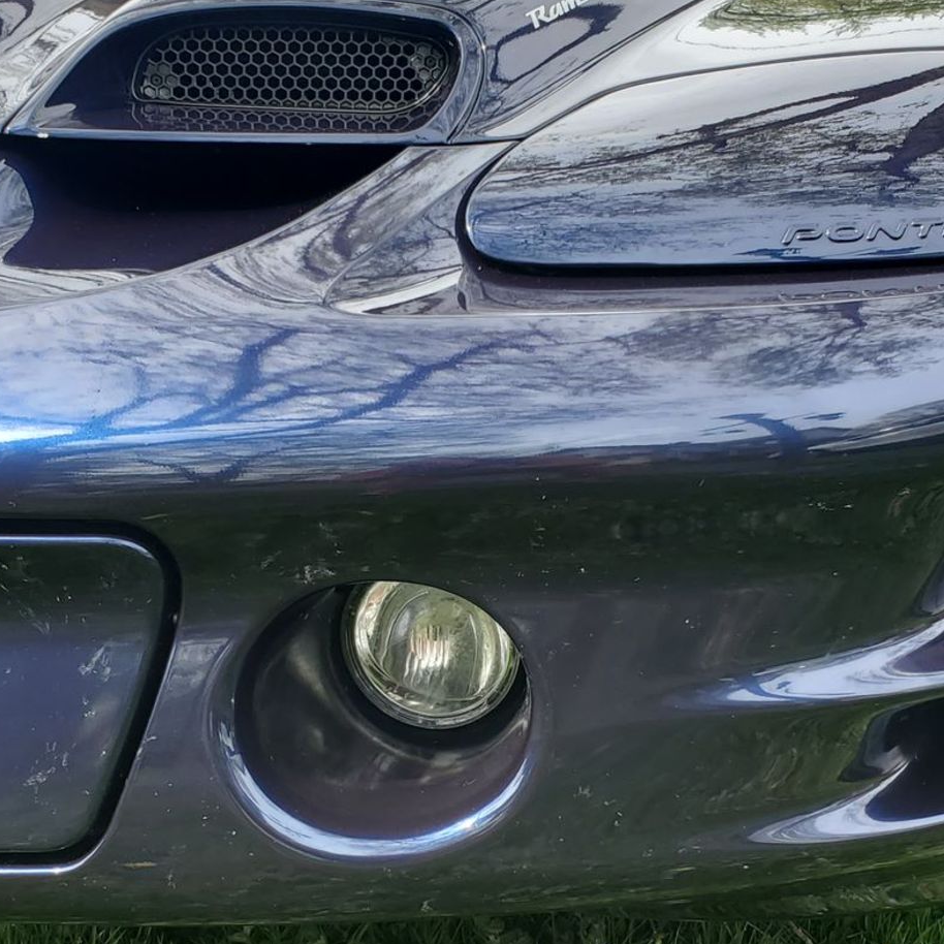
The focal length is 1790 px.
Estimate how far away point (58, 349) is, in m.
1.00
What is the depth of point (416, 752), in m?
1.06
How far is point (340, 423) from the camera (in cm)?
96.6
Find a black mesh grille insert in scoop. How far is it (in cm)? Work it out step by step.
Location: (291, 76)
Opposite edges: (136, 76), (453, 73)
Apparent span = √((453 − 136)² + (76 − 73)²) = 317 px
Actual span ≈ 21.7 cm
Depth = focal length × actual span ÷ apparent span = 1790 × 21.7 ÷ 317 = 122.5 cm
